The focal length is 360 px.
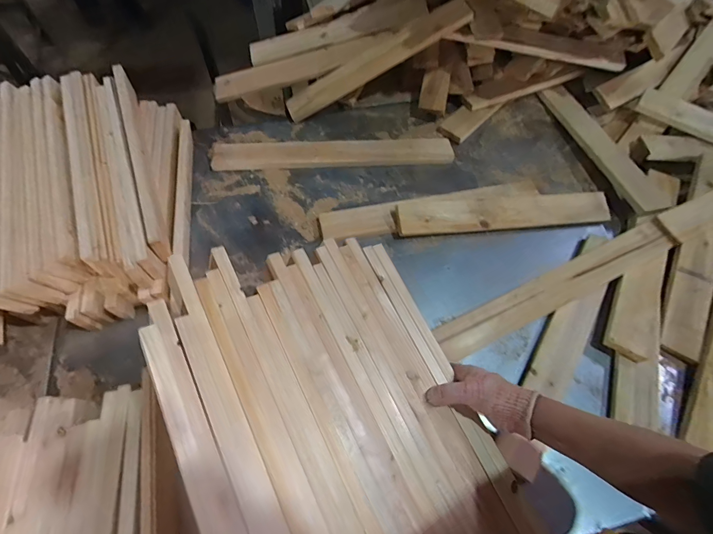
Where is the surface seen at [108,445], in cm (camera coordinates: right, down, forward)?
(-35.8, 25.8, 51.6)

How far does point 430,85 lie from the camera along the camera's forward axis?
3.269 ft

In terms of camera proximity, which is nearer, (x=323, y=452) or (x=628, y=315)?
(x=323, y=452)

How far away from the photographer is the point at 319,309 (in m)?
0.528

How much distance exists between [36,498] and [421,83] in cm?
116.8

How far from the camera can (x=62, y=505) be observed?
488 millimetres

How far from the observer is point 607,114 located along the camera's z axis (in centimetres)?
101.2

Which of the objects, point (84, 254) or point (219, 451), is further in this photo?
point (84, 254)

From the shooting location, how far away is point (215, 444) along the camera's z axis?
39.0 cm

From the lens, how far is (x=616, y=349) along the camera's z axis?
0.679 m

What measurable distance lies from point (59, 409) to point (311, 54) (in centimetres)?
99.0

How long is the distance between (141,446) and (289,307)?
29.6 cm

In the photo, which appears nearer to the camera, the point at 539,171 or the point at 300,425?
the point at 300,425

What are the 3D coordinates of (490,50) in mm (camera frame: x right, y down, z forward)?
(370, -602, 991)

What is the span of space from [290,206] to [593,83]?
3.322 ft

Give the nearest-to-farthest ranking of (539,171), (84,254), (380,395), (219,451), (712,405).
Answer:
(219,451) → (380,395) → (84,254) → (712,405) → (539,171)

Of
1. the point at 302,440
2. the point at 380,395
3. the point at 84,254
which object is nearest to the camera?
the point at 302,440

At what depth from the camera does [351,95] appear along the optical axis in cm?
103.0

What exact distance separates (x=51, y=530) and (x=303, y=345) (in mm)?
411

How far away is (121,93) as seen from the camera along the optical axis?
785 millimetres

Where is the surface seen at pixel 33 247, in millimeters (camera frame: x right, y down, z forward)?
(-535, -32, 592)

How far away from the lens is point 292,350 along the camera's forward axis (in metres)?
0.482

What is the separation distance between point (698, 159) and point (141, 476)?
1388 millimetres
